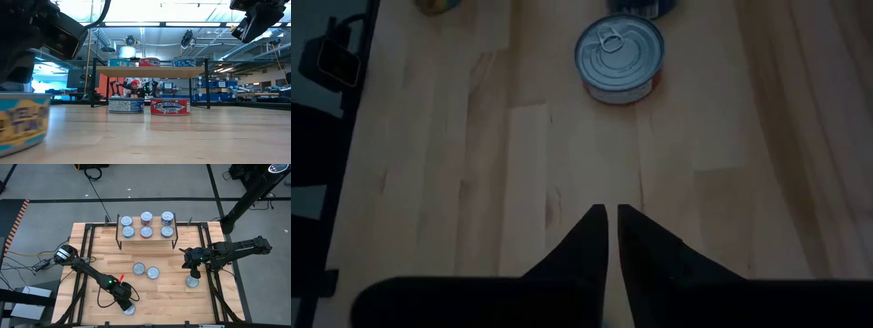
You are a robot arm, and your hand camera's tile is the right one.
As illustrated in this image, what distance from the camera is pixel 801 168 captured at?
252 millimetres

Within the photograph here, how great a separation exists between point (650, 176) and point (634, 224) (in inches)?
7.67

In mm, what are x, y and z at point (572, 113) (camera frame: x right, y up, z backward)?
(-11, 54, -307)

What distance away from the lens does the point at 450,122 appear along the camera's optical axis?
13.02 inches

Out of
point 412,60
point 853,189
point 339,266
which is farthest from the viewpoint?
point 412,60

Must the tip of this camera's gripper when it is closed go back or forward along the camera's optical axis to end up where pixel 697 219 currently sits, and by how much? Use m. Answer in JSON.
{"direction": "forward", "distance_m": 0.147}

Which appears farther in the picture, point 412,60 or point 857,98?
point 412,60

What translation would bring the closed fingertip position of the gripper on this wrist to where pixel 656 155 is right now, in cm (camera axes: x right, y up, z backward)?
(5.8, 2.8, -16.9)

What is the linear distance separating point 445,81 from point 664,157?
265mm

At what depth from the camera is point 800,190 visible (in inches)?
9.75

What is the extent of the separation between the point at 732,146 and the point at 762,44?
0.366ft

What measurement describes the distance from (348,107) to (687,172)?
1.313ft

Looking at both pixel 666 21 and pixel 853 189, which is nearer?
pixel 853 189

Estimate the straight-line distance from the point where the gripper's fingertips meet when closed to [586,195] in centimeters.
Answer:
17.1

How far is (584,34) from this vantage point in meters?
0.292

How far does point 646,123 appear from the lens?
289 millimetres

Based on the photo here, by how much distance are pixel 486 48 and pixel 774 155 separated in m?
0.326

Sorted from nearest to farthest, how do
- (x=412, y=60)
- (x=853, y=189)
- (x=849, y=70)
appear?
1. (x=853, y=189)
2. (x=849, y=70)
3. (x=412, y=60)

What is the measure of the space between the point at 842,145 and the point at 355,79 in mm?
520

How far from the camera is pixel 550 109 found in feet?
1.024

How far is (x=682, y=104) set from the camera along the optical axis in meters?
0.288

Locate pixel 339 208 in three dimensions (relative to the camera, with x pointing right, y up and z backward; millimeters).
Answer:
(-271, -49, -325)

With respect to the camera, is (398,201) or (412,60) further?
(412,60)

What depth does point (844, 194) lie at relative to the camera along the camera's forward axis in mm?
241

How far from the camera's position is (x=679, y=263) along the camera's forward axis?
63 millimetres

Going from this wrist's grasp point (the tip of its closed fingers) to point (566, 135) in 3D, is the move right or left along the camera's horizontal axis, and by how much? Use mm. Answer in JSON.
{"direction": "left", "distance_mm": 27}

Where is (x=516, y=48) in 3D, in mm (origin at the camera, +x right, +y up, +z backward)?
(-78, 137, -343)
